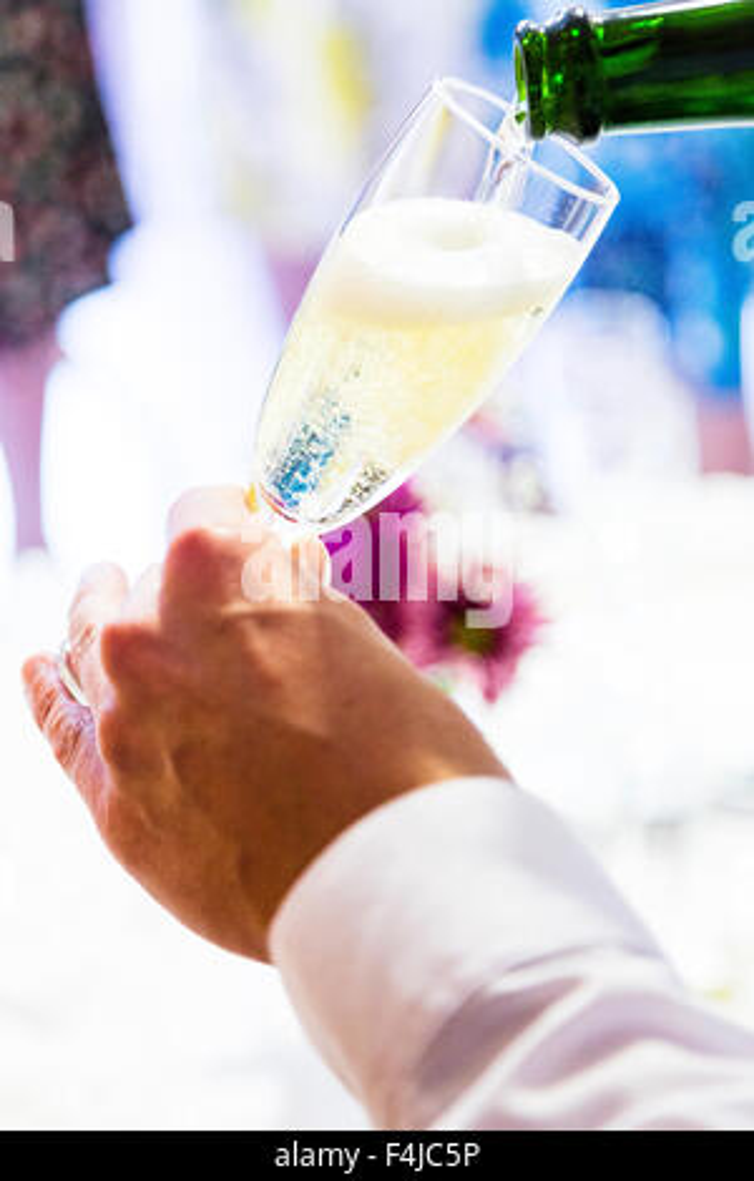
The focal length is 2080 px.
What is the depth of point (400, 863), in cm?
55.0
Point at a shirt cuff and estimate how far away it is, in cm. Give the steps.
Position in the image: (433, 925)
Edges: (297, 1011), (569, 835)
Apparent size = √((569 − 297)² + (1011 − 835)²) = 324 px
Real size ≈ 8.5 cm
Distance = focal length × real size / apparent size = 2080 × 8.5 / 324 = 54.6 cm
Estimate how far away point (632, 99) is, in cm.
70.9
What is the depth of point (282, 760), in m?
0.58
